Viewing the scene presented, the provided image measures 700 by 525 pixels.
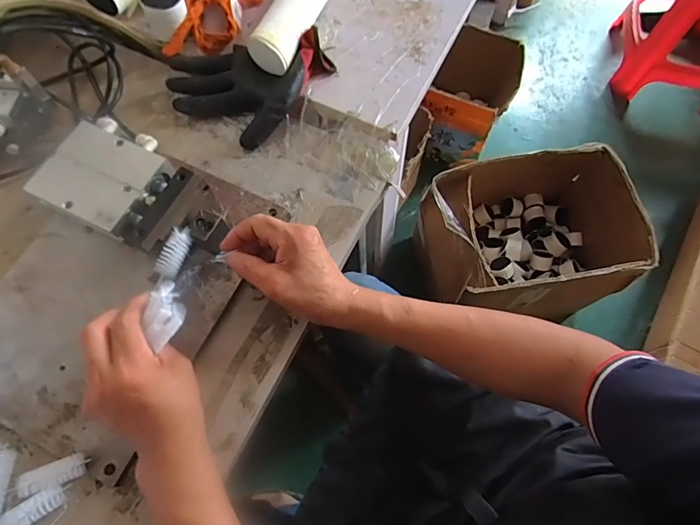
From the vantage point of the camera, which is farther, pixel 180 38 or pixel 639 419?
pixel 180 38

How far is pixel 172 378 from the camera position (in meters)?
0.37

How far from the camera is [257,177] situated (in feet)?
1.70

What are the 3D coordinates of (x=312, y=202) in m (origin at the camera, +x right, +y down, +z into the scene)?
(-0.043, -0.069, 0.499)

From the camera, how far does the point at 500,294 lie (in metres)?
0.80

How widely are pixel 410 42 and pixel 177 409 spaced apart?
51.0 centimetres

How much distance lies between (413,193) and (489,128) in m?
0.30

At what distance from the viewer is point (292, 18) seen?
51.8 centimetres

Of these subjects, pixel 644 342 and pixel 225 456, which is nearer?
pixel 225 456

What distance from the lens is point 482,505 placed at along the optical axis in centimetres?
44.6

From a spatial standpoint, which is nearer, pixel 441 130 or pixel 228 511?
pixel 228 511

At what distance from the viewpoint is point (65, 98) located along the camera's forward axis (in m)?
0.56

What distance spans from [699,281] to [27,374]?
1400 mm

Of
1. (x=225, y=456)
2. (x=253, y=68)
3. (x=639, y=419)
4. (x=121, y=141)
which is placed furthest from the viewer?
(x=253, y=68)

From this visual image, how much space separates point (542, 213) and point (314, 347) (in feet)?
2.73

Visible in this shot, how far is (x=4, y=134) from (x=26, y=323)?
218mm

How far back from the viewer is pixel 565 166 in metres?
1.04

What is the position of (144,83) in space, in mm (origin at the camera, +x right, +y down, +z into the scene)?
(-268, -235, 584)

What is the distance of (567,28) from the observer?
4.967 ft

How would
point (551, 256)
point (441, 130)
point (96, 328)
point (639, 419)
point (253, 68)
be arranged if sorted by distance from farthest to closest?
point (441, 130) > point (551, 256) > point (253, 68) > point (96, 328) > point (639, 419)

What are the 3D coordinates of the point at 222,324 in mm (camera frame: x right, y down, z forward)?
(-132, 65, 450)

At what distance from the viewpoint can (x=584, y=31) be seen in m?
1.51

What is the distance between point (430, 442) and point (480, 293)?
14.43 inches
